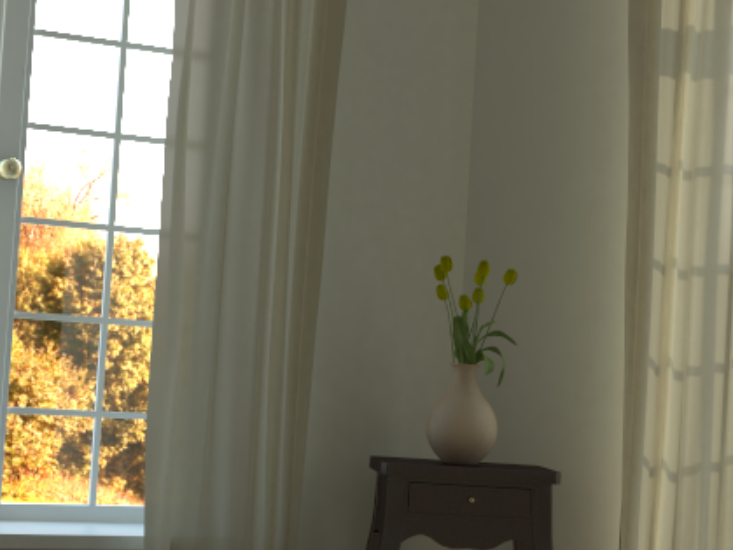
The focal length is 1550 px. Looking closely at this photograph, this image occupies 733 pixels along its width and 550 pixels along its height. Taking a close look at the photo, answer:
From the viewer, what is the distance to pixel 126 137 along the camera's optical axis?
15.9 ft

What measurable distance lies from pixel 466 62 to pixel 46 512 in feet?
6.38

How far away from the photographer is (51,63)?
4.75 meters

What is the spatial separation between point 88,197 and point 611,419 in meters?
1.76

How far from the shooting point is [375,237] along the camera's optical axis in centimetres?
487

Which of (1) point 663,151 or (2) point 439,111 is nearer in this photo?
(1) point 663,151

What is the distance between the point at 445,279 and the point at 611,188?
0.59 meters

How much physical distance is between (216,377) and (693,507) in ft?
4.70

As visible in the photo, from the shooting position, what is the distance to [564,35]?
4.96 metres

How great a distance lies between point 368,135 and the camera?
4868mm

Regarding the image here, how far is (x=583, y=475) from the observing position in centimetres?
483

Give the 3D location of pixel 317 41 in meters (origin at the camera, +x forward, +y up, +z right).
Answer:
(4.65, 0.70, -0.15)

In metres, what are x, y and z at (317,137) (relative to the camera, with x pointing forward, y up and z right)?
(4.61, 0.41, -0.15)

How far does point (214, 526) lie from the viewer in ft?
14.5

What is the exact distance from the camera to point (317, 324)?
15.6ft

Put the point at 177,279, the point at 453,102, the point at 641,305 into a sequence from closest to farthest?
the point at 177,279
the point at 641,305
the point at 453,102

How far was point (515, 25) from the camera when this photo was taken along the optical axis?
5012 millimetres

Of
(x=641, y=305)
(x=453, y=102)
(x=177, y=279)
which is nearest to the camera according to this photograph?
(x=177, y=279)

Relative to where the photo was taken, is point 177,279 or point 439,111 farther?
point 439,111

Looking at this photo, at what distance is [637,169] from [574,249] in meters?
0.36

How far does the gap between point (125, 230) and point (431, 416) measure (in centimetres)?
112

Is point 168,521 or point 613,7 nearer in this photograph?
point 168,521

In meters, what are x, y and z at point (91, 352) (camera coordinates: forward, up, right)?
(4.78, -0.24, -0.85)
